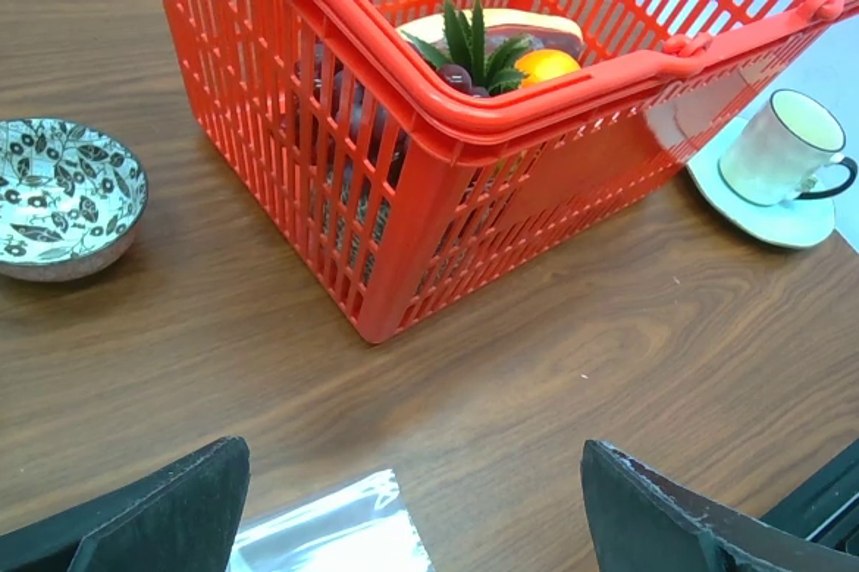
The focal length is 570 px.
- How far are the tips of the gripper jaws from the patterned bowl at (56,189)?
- roughly 37.9 centimetres
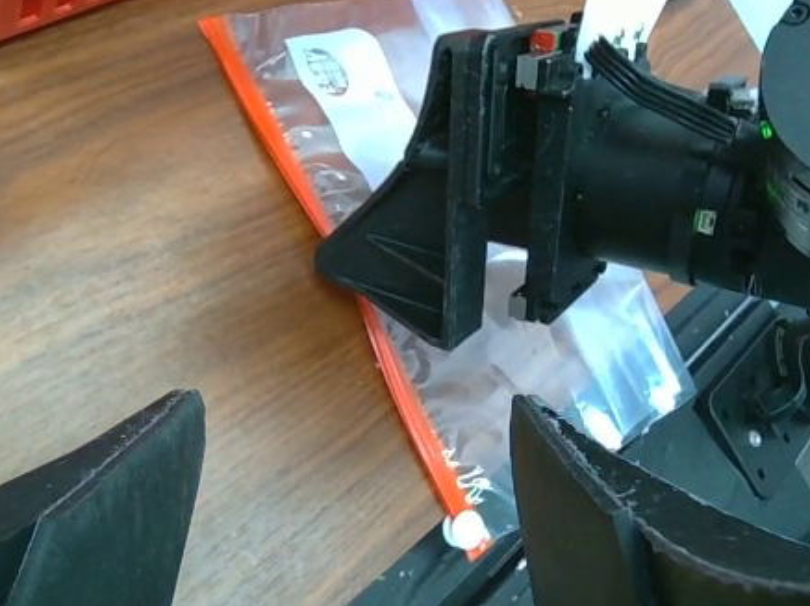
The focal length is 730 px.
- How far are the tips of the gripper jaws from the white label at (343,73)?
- roughly 24.7 centimetres
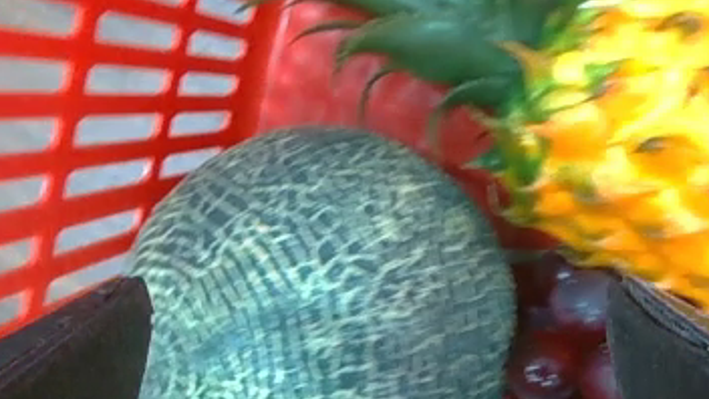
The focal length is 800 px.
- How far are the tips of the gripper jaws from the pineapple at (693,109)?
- roughly 9.3 centimetres
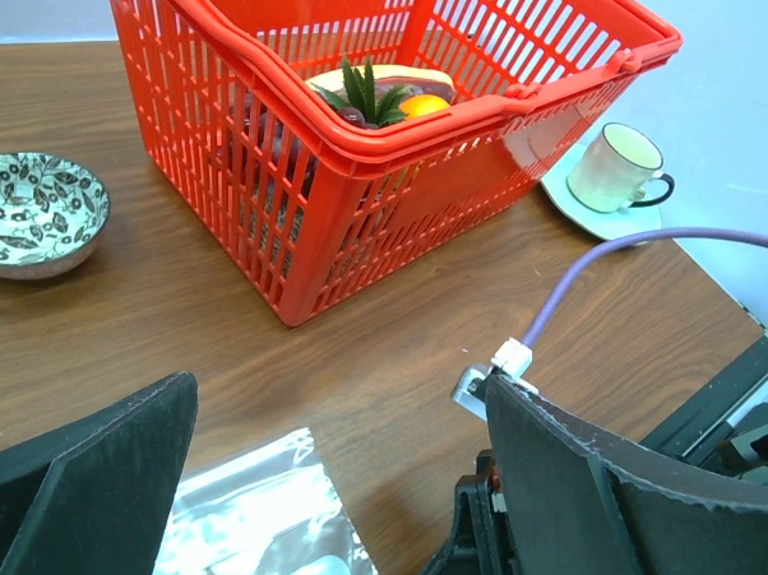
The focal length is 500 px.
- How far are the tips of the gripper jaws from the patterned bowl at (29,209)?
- roughly 40.2 centimetres
